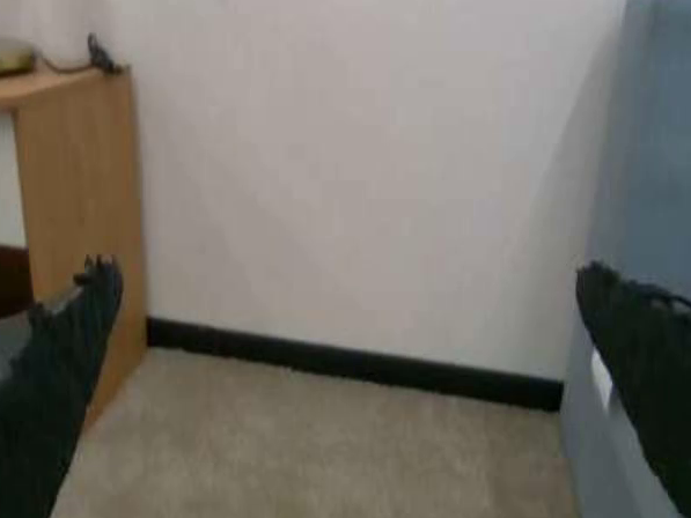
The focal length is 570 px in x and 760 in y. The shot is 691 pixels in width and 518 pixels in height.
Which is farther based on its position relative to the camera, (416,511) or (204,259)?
(204,259)

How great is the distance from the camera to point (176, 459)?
0.896 metres

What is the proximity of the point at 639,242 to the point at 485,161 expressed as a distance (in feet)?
0.887

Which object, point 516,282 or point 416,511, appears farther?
point 516,282

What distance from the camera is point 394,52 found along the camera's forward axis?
0.970 m

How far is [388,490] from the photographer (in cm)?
88.1

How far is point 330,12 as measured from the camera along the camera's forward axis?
970mm

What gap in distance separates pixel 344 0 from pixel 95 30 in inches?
18.60

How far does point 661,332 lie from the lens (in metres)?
0.102

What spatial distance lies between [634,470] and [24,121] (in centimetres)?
82.2

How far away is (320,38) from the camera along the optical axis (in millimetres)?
982

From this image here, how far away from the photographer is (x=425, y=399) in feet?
3.551

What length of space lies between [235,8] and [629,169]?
0.660 m

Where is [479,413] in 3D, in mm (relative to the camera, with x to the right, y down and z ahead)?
(250, 218, 1063)

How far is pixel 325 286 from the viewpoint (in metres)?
1.089

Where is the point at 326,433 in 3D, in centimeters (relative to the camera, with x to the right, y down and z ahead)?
(-3.3, 23.0, 98.0)

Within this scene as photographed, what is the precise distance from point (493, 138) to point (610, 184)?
19.1cm

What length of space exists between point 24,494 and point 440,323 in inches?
40.19

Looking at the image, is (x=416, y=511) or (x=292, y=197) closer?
(x=416, y=511)

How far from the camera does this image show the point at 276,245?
108.4 cm

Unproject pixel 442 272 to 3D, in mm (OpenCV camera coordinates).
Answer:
(178, 20, 1049)
